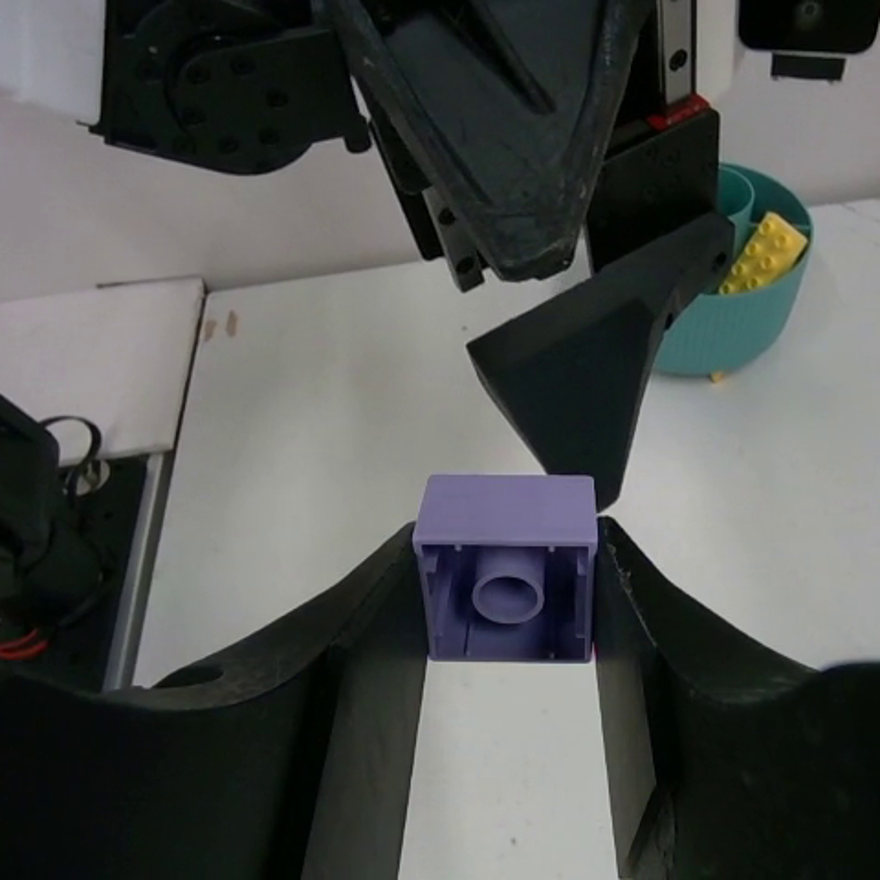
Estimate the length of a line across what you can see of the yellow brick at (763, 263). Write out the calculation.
Actual span ~ 4.6 cm
Edge pixels: (748, 288), (789, 225)
Span in pixels = sqrt((789 - 748)**2 + (288 - 225)**2) = 75 px
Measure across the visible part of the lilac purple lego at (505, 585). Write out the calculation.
Actual span ~ 3.5 cm
Edge pixels: (505, 475), (505, 659)
Span in pixels = 659 - 475 = 184 px
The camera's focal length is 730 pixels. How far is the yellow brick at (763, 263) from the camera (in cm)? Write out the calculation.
Depth = focal length * actual span / span in pixels = 730 * 4.6 / 75 = 44.8 cm
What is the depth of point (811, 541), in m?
0.45
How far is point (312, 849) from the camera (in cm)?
6.9
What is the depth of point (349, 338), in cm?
58.5
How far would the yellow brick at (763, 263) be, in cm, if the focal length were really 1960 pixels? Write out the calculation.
Depth = focal length * actual span / span in pixels = 1960 * 4.6 / 75 = 120.2 cm
